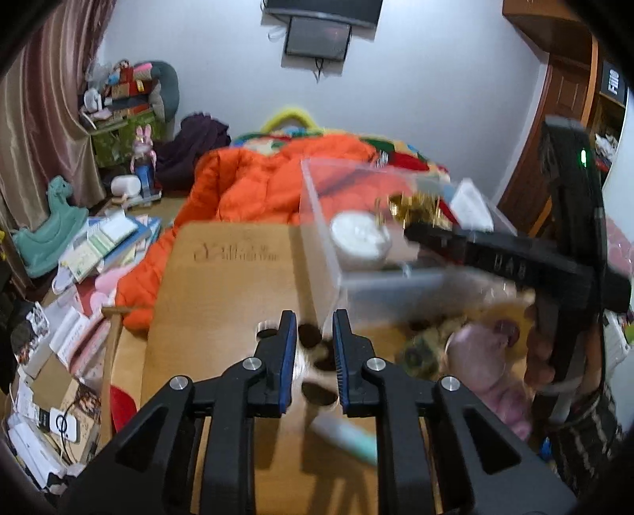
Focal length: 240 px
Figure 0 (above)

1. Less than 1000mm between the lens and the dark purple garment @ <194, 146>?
yep
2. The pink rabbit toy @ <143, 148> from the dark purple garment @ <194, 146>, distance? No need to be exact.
My estimate is 269mm.
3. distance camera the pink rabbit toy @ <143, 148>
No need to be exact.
748mm from the camera.
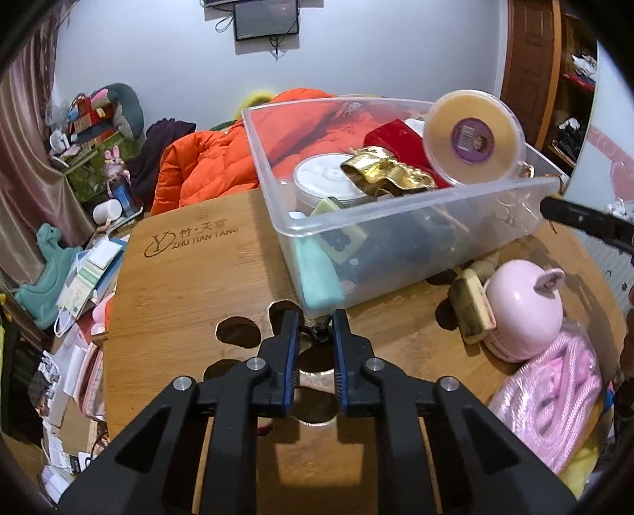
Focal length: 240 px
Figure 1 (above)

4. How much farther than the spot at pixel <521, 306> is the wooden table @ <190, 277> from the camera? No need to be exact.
About 57mm.
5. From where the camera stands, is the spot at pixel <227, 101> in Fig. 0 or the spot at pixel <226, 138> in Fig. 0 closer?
Pretty sure it's the spot at pixel <226, 138> in Fig. 0.
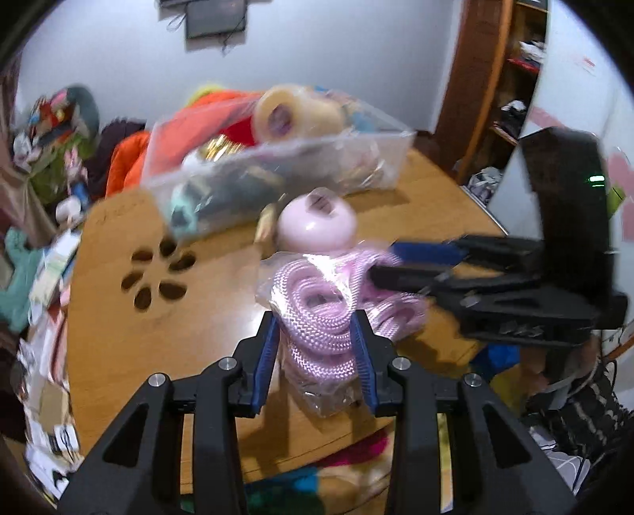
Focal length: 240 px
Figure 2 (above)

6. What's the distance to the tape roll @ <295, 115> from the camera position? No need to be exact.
177mm.
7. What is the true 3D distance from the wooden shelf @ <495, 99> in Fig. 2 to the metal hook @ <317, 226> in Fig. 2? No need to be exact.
Straight line: 1554mm.
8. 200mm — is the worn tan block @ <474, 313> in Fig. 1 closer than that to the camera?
yep
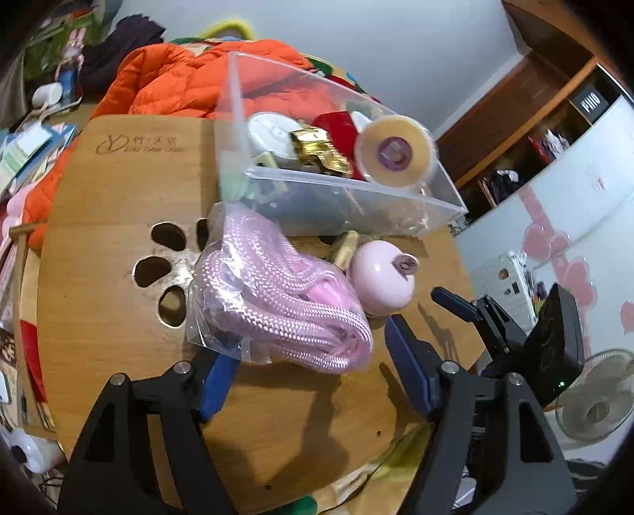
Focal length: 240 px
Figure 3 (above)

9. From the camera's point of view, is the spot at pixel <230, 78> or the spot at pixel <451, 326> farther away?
Probably the spot at pixel <451, 326>.
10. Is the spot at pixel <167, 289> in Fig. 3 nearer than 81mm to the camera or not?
nope
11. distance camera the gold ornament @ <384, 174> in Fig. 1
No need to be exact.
It's roughly 119mm from the lens.
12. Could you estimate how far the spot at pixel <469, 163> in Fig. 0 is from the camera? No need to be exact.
Roughly 1805mm.
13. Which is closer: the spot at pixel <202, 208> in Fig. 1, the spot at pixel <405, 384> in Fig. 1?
the spot at pixel <405, 384> in Fig. 1
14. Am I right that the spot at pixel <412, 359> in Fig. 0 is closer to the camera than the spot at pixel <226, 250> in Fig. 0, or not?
yep
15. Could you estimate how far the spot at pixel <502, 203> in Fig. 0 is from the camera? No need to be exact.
Estimated at 1908mm.
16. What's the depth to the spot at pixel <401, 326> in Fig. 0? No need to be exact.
202mm or so.
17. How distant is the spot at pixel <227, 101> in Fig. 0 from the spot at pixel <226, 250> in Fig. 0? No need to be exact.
Just about 1646mm.
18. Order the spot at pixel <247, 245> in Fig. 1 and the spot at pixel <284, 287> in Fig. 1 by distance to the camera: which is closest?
The nearer one is the spot at pixel <284, 287> in Fig. 1.
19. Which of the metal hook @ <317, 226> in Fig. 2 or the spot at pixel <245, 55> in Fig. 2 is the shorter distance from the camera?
The metal hook @ <317, 226> in Fig. 2.
